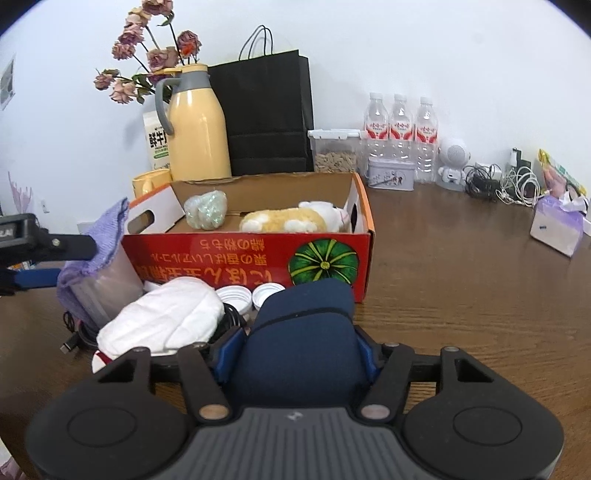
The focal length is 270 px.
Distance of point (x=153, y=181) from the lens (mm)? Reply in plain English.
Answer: The distance between the lens and point (x=153, y=181) is 522 mm.
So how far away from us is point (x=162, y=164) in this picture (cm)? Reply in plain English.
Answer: Point (x=162, y=164) has a depth from the camera of 63.0 cm.
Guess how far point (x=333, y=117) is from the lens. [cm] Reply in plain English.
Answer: Measured from the camera, point (x=333, y=117) is 64.5 cm away.
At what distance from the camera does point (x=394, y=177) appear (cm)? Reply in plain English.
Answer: Point (x=394, y=177) is at a depth of 56.4 cm.
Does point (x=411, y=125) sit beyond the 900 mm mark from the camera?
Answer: nope
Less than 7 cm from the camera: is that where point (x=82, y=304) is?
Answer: nope
